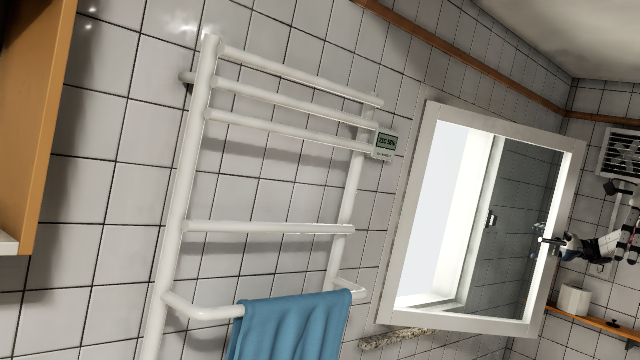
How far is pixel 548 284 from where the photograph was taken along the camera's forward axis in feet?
5.636

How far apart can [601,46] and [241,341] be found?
1.466 meters

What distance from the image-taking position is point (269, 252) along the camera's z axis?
116.8 centimetres

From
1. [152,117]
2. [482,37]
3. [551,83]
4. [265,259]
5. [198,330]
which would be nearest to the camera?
[152,117]

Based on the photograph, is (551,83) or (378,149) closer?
(378,149)

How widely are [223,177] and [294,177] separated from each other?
190 mm

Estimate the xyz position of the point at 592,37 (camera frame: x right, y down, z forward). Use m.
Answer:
(0.807, -0.422, 1.663)

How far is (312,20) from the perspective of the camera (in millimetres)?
1118

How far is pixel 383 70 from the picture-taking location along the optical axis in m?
1.328

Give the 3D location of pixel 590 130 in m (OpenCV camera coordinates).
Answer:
(1.079, -0.197, 2.240)

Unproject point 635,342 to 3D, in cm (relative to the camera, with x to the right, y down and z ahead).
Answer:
(116.9, 60.2, 208.0)

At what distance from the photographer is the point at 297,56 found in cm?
110.8

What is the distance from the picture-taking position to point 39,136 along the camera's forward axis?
617 millimetres

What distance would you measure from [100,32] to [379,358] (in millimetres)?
1180

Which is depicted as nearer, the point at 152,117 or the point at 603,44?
the point at 152,117

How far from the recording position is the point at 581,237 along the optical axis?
2229mm

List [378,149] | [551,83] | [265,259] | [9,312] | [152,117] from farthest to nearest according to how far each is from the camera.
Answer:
[551,83] > [378,149] > [265,259] > [152,117] > [9,312]

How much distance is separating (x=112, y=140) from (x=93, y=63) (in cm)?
11.8

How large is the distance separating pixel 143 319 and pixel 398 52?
2.740ft

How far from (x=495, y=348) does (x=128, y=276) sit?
5.896 ft

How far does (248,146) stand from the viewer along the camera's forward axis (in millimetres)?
1062

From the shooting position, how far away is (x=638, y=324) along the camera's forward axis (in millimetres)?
2079
